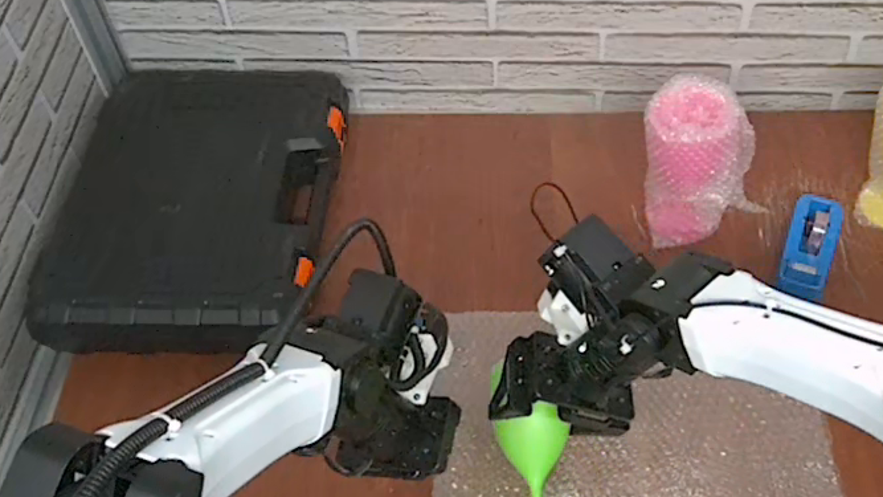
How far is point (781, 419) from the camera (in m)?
0.959
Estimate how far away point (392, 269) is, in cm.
84.9
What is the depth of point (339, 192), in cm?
115.3
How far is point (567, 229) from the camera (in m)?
0.751
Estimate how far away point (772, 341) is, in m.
0.611
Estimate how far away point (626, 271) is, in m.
0.746
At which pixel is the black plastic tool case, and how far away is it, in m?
(185, 218), 1.030 m
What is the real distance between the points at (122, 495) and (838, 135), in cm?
96.6
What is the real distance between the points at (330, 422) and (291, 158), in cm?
51.3
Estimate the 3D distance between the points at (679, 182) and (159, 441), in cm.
64.0
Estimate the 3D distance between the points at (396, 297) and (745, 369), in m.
0.292
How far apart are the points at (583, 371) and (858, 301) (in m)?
0.417
